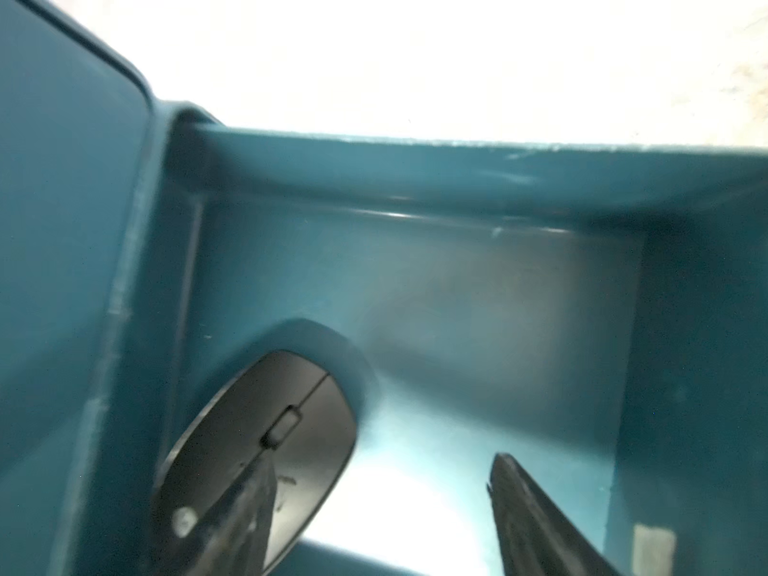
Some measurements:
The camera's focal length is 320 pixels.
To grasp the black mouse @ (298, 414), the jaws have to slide left.
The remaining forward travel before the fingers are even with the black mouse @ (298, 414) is 3.7 cm.
